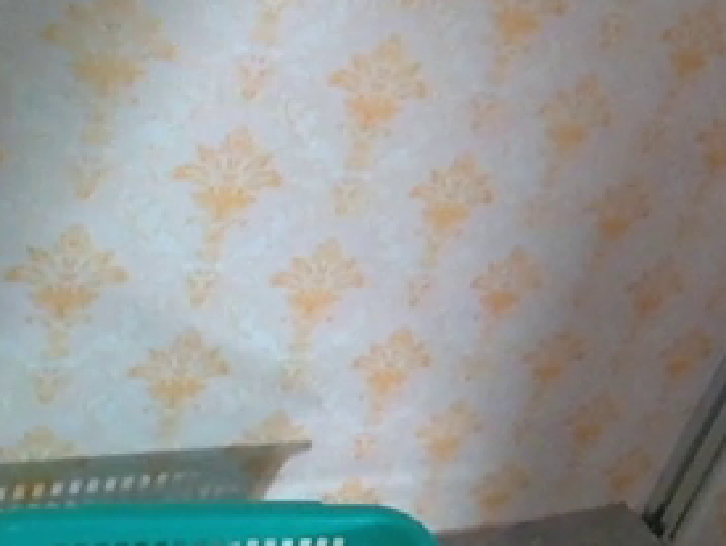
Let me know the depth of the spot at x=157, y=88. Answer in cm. About 52.0 cm.
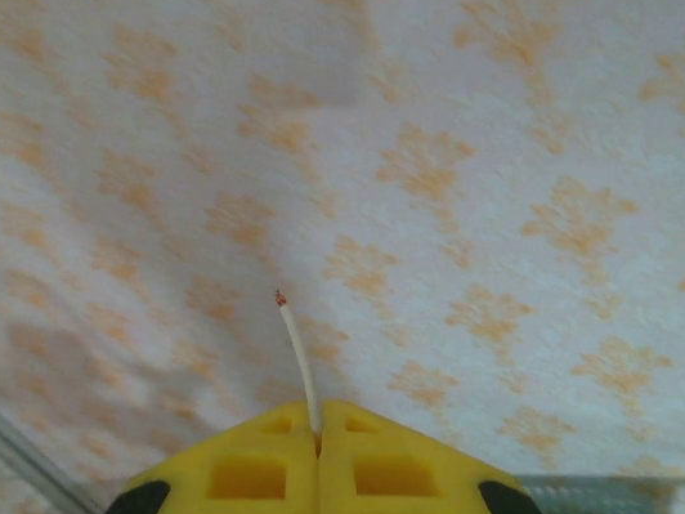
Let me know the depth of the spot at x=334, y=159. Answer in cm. About 31.3 cm.
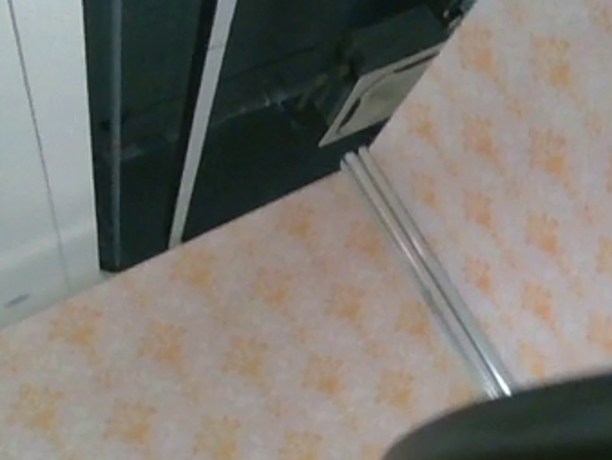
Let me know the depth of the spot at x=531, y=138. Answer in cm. About 67.5 cm.
